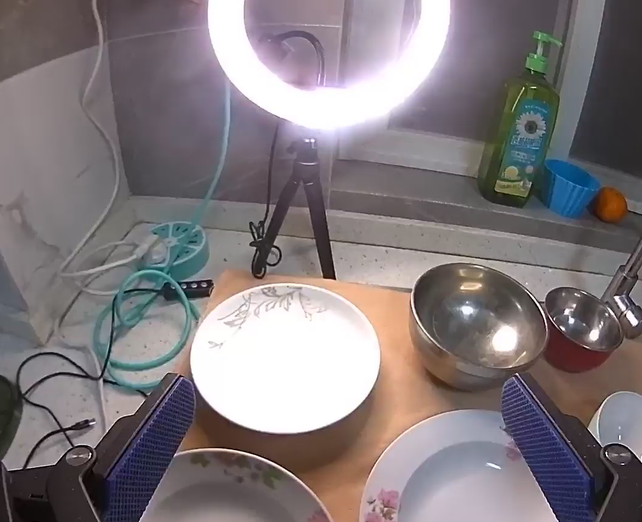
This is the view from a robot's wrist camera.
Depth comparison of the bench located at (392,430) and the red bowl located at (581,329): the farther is the red bowl.
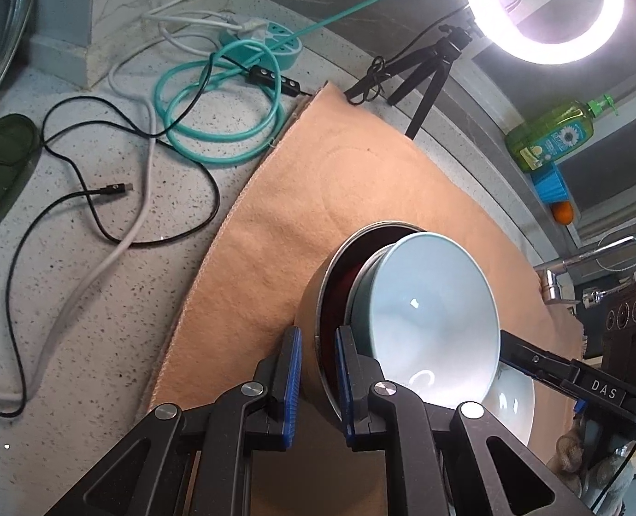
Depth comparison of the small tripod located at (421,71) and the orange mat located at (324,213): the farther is the small tripod.
